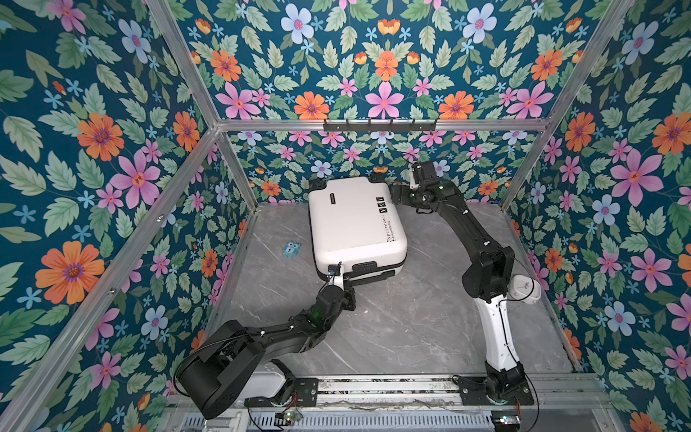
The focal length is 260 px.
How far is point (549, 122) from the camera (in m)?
0.925
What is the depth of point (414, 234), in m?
1.111
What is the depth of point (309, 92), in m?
0.867
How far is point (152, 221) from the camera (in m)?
0.652
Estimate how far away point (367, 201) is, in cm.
93.1
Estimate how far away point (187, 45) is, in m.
0.766
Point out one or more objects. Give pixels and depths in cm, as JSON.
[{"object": "small teal owl toy", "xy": [290, 251], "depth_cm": 104.4}, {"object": "aluminium mounting rail", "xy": [417, 392], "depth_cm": 76.1}, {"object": "black hook rack", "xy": [369, 126], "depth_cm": 94.1}]
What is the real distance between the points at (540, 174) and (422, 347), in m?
0.799
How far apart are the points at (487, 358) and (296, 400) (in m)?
0.533
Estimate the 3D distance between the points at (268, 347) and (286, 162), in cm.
78.7
